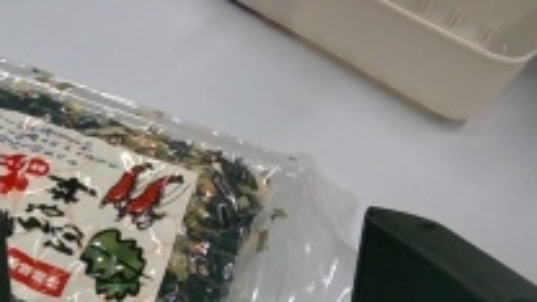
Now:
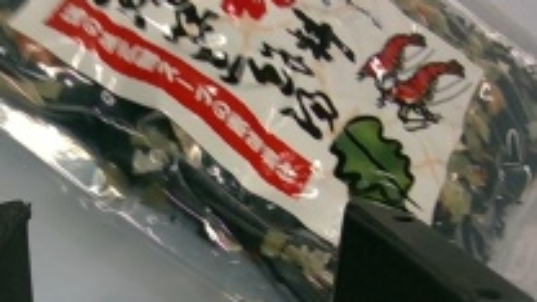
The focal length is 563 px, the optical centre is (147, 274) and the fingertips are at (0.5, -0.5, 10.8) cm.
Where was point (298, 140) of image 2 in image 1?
[57, 260]
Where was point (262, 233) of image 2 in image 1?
out of view
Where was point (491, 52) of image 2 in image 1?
[207, 159]
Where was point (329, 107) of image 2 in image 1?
[76, 232]
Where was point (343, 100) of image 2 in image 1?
[87, 224]
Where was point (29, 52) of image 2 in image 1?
out of view
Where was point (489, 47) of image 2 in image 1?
[205, 155]
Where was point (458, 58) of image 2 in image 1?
[178, 170]
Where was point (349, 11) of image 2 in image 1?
[91, 164]
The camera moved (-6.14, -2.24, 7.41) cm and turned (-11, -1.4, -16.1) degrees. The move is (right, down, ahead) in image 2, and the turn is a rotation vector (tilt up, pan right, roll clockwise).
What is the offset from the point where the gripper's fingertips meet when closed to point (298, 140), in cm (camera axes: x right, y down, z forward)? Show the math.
Same point in image 1: (57, 260)
Lens distortion: small
With the camera's turn undone = (57, 260) rotated by (11, 1.4, 16.1) degrees = (92, 128)
Parallax in x = 92 - 298 = -206 px
Pixels from centre = 92 - 147 = -55 px
Depth = (focal length × move right - pixels from centre × move ahead) / parallax = (563 × (-6.14) - (-55) × 7.41) / (-206) = (-3456.82 - (-407.55)) / (-206) = -3049.27 / (-206) = 14.8 cm
Right of the camera = (x - centre x) × depth / focal length = (298 - 147) × 14.8 / 563 = 4.0 cm
Down from the camera = (y - centre y) × depth / focal length = (140 - 274) × 14.8 / 563 = -3.5 cm
From the fingertips = (right, down, depth) - fingertips = (4.0, -3.5, 14.8) - (0.5, -0.5, 10.8) = (3.5, -3.0, 4.0) cm
Between the fingers? no
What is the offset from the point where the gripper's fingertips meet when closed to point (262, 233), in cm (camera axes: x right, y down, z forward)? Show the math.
Same point in image 1: out of view, so can't triangulate
Depth ≈ 13.3 cm
Right of the camera = (x - centre x) × depth / focal length = (262 - 147) × 13.3 / 563 = 2.7 cm
Down from the camera = (y - centre y) × depth / focal length = (233 - 274) × 13.3 / 563 = -1.0 cm
From the fingertips = (right, down, depth) - fingertips = (2.7, -1.0, 13.3) - (0.5, -0.5, 10.8) = (2.2, -0.5, 2.5) cm
Between the fingers? no
